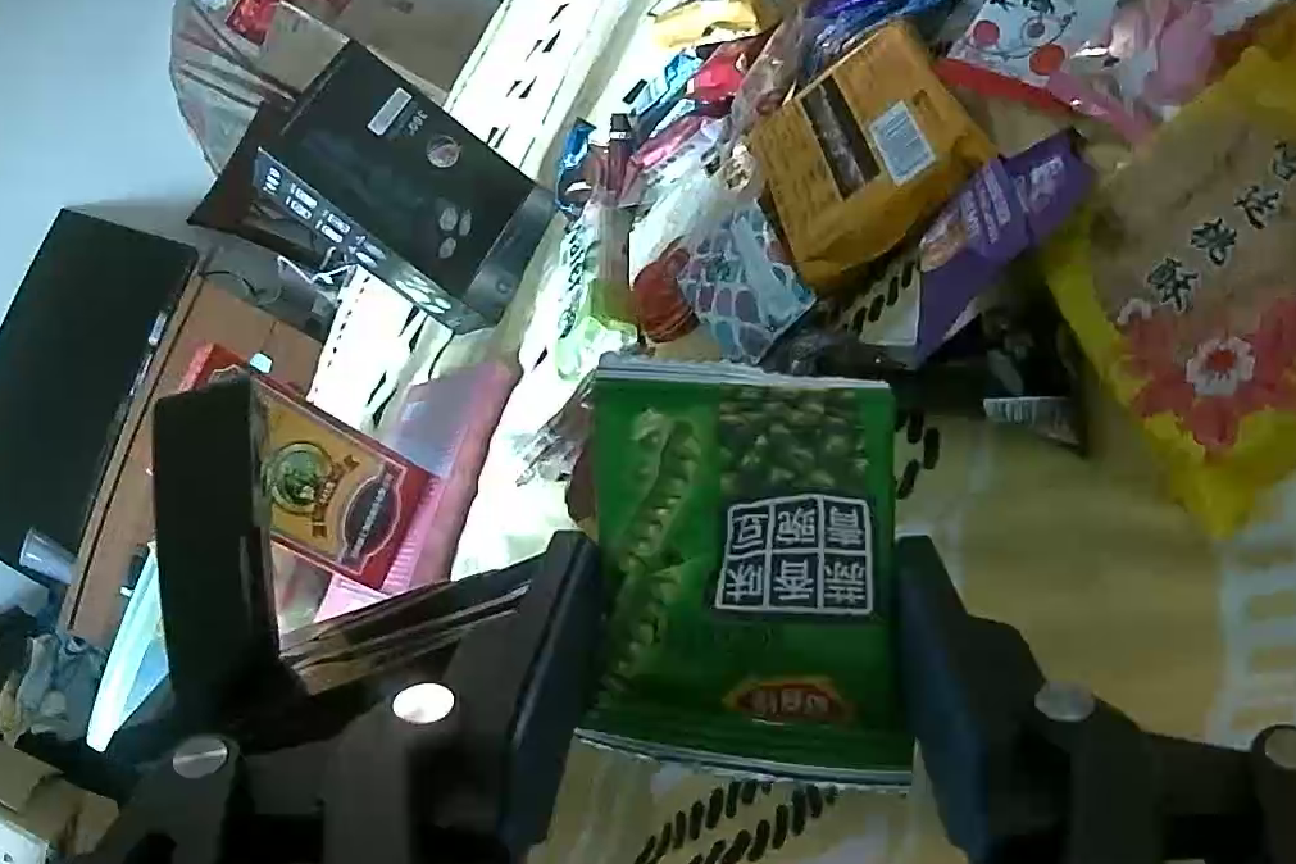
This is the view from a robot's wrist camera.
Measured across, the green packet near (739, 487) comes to 0.04 m.
